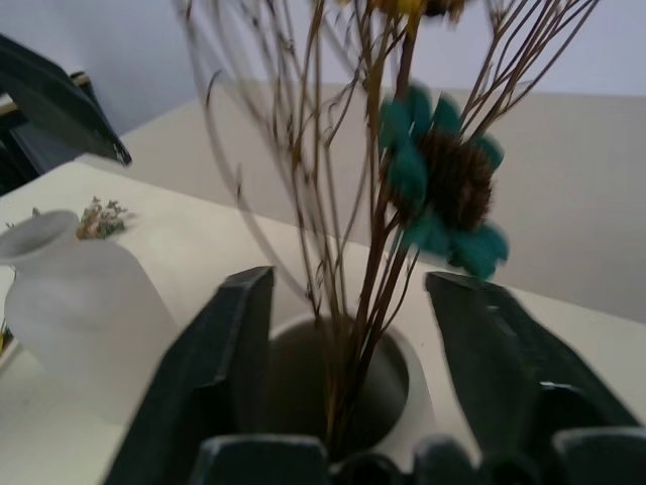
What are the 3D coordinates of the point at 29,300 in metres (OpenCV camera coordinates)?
(-0.161, 0.033, 0.220)

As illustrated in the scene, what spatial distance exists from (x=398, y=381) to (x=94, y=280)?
0.18m

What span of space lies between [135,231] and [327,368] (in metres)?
0.42

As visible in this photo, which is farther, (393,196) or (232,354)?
(393,196)

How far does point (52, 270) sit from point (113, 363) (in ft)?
0.23

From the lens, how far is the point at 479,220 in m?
0.10

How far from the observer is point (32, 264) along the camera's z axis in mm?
212

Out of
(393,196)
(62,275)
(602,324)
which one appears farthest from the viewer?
(602,324)

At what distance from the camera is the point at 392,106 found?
10.4cm

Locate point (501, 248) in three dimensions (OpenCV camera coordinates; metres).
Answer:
(0.048, 0.002, 0.104)

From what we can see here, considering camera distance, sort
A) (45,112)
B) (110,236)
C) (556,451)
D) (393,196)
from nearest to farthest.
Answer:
(556,451), (393,196), (45,112), (110,236)

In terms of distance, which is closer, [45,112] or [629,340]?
[45,112]

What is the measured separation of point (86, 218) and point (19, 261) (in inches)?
14.24

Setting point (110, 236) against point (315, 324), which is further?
point (110, 236)

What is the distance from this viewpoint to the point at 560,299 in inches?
11.84

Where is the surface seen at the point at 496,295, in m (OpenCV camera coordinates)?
(0.038, 0.011, 0.084)

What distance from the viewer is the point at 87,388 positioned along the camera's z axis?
0.862ft

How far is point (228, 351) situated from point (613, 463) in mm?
57

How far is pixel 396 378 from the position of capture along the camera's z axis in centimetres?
14.7

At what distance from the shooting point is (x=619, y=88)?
1.562 ft

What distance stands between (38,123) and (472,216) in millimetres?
154

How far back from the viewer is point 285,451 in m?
0.06

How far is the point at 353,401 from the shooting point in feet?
0.50
